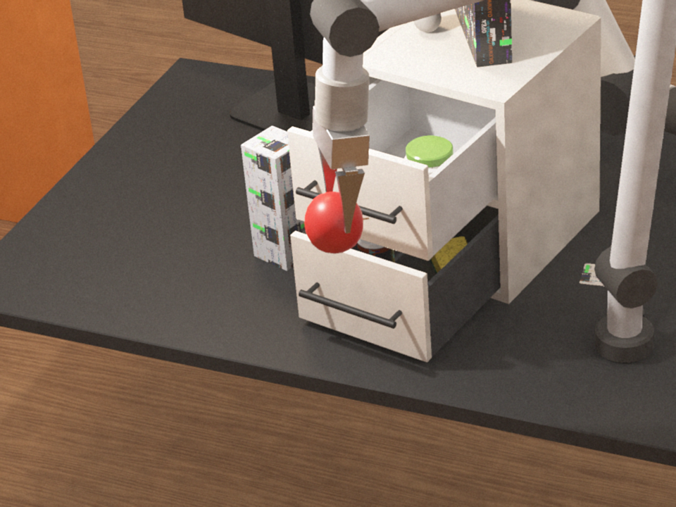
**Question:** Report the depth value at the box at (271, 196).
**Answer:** about 9.2 feet

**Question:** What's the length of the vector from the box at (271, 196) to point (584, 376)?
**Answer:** about 1.8 feet

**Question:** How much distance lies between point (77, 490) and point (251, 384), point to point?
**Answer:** about 1.5 feet

